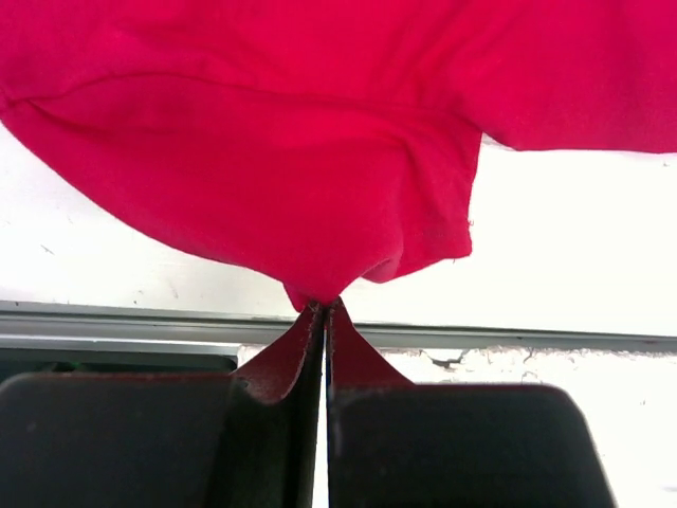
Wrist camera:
From where this photo was taken, how far away is the red cloth at (263, 138)?
19.8 cm

Tell me the distance from the viewpoint to the metal strip at (529, 339).
27.4 cm

In the actual world, the metal strip at (529, 339) is how far from the red cloth at (263, 138)?
21.1 cm

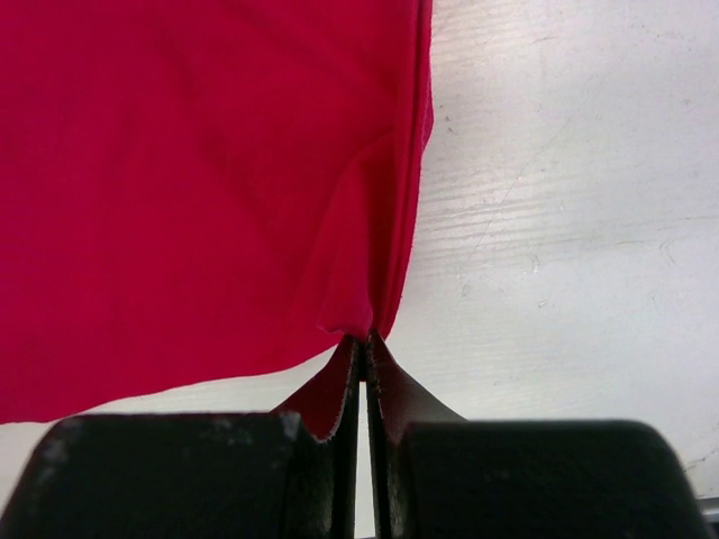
From where this photo was taken, how far away is the red cloth at (202, 180)?
19.1 cm

Tell me the distance from the viewpoint to the point at (521, 364).
23.0 cm

In the actual world, the point at (521, 364) is how far from the red cloth at (202, 180)?
18.0 cm

